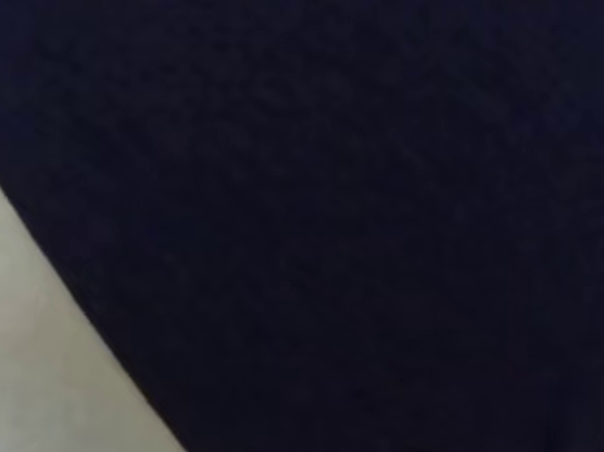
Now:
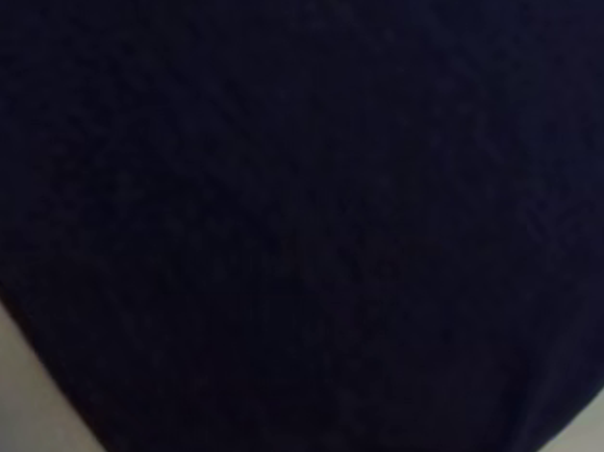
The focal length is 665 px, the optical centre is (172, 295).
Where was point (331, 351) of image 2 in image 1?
[390, 432]
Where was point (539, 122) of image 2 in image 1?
[537, 234]
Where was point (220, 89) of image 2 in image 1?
[283, 260]
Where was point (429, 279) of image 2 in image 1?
[461, 371]
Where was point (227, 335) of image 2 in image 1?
[310, 426]
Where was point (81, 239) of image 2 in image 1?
[203, 369]
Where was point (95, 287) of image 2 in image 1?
[215, 400]
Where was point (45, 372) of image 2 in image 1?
out of view
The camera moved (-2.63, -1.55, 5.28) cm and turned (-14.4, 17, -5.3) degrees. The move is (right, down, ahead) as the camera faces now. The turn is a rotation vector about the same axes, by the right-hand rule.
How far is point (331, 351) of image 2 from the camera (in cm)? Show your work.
Match in image 1: (390, 432)
Lens distortion: too large to triangulate
Depth: about 12.4 cm
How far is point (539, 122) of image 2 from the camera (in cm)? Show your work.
Match in image 1: (537, 234)
Lens distortion: too large to triangulate
Depth: about 12.4 cm
